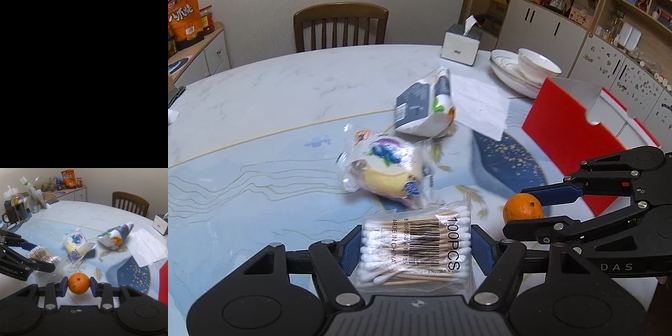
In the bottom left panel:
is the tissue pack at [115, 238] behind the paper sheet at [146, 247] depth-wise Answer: no
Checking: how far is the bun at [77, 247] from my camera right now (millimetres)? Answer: About 248 millimetres from the camera.
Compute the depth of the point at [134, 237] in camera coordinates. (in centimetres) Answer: The point at [134, 237] sits about 32.6 centimetres away.
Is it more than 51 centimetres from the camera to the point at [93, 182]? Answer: yes
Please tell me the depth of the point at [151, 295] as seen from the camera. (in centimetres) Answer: Maybe 17.9 centimetres.
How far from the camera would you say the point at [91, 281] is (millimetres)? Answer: I'd estimate 120 millimetres.
